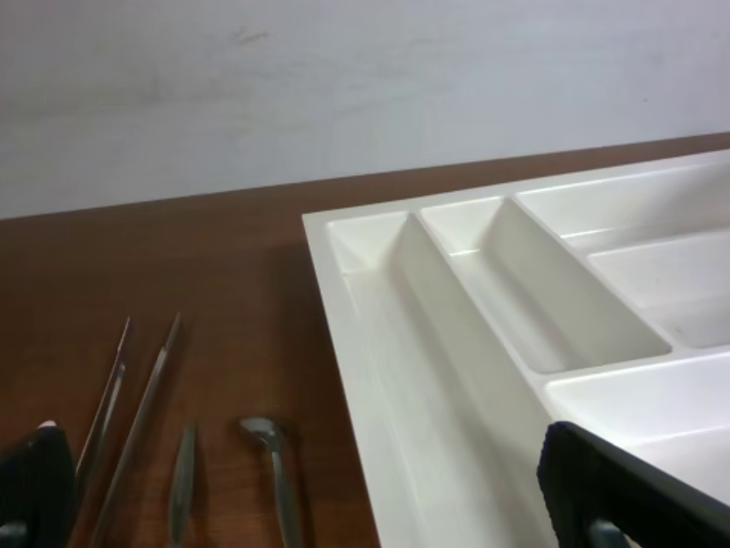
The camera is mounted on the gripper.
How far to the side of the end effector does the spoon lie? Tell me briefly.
My estimate is 1.2 inches left.
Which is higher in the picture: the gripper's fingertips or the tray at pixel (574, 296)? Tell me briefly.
In the picture, the tray at pixel (574, 296) appears higher than the gripper's fingertips.
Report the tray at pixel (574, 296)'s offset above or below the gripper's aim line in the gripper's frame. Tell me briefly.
Move the gripper 3.4 inches down.
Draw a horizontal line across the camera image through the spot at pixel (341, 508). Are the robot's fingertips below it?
No.
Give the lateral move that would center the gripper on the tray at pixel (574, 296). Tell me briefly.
Roughly 7.1 inches right for the tray.
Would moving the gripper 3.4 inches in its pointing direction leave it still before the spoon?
yes
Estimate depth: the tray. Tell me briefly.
It's about 13.2 inches away.
